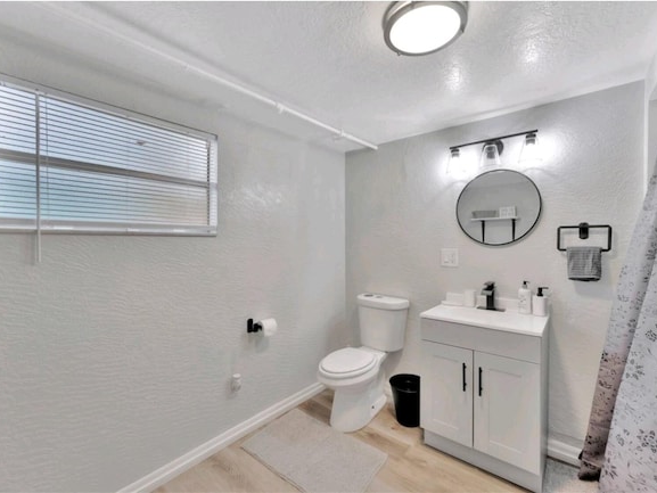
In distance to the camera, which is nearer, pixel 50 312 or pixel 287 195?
pixel 50 312

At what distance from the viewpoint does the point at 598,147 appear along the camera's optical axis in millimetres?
1677

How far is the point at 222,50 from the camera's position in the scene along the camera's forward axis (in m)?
1.37

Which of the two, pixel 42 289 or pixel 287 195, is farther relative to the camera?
pixel 287 195

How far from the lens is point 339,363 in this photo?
6.86 ft

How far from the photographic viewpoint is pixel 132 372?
1557mm

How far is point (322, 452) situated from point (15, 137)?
222 cm

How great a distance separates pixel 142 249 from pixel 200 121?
2.75 ft

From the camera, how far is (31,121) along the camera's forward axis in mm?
1294

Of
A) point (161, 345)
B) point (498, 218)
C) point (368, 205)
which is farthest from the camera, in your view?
point (368, 205)

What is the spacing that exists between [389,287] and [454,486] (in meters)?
1.34

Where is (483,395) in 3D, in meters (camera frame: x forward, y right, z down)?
(1.68, 0.88, 0.84)

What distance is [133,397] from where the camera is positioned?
156cm

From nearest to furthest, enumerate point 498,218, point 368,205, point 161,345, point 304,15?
1. point 304,15
2. point 161,345
3. point 498,218
4. point 368,205

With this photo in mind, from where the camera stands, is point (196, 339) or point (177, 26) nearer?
point (177, 26)

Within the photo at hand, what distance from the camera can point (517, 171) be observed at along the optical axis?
194 cm

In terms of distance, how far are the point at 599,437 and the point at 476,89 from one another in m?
1.92

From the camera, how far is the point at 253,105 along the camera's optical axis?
1.85m

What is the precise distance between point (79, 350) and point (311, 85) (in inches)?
68.5

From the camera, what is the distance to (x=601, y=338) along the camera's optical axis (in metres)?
1.65

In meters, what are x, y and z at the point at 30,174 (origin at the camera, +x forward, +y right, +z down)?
(1.29, -1.25, -0.30)

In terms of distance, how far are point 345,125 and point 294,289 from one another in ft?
4.30

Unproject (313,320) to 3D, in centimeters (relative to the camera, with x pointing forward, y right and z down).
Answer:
(255, -12, 63)
